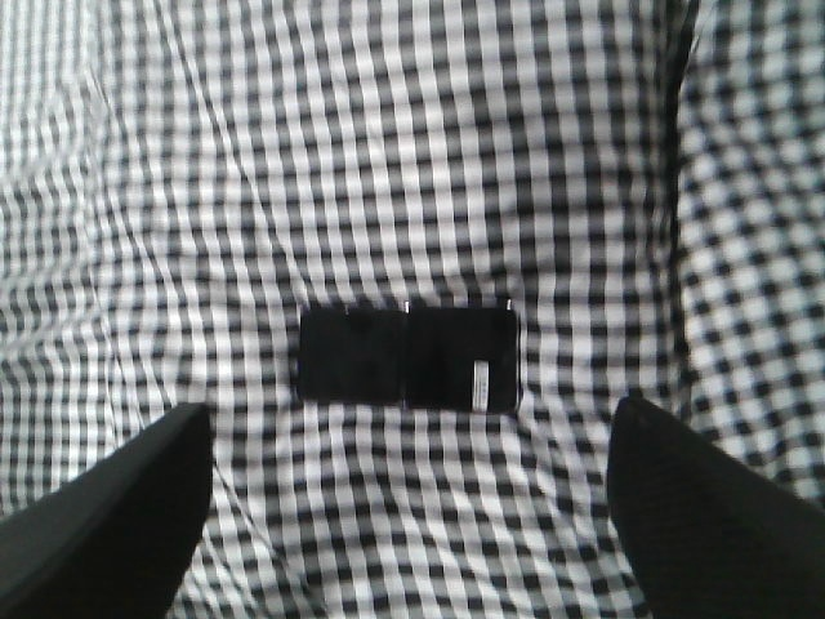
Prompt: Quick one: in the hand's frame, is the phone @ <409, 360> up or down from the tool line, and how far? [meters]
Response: down 0.135 m

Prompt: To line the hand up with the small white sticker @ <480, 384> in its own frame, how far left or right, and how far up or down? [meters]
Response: right 0.048 m and down 0.141 m

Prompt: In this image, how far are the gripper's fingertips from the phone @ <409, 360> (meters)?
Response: 0.327 m

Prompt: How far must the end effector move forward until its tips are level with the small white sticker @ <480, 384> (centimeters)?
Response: 27.4 cm

